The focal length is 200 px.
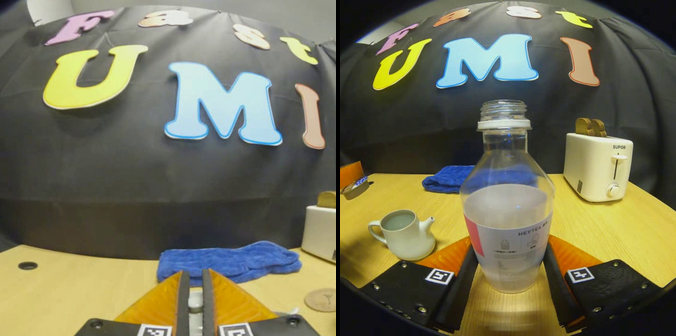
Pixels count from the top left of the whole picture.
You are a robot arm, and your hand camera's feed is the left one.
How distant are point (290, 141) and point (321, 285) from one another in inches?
20.83

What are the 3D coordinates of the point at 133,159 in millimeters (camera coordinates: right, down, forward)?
(-99, -27, 541)

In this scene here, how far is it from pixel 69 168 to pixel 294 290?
26.49 inches

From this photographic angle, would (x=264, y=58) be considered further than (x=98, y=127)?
Yes

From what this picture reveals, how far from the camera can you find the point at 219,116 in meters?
0.574

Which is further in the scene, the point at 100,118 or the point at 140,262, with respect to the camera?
the point at 100,118

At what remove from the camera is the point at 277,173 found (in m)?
0.552

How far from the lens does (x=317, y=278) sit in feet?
0.902

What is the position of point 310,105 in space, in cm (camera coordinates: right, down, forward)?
(57.7, -32.1, 61.2)

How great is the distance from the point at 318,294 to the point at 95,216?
23.30 inches

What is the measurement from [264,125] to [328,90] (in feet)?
1.743

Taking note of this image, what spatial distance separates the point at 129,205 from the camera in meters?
0.523

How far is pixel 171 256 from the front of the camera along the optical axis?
465mm

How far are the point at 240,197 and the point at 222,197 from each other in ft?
0.183

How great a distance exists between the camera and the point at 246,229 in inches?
20.67

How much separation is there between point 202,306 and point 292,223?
624 millimetres

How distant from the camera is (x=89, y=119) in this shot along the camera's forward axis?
21.69 inches

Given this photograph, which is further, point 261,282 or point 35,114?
point 35,114

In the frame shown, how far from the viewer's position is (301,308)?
18.2 cm

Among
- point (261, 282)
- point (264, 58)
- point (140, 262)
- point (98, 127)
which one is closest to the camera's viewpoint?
point (261, 282)

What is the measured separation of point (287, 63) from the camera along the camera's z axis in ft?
2.140

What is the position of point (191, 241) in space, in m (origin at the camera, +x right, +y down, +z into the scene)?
(0.064, 0.238, 0.518)

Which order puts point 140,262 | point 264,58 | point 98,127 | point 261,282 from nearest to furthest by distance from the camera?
1. point 261,282
2. point 140,262
3. point 98,127
4. point 264,58
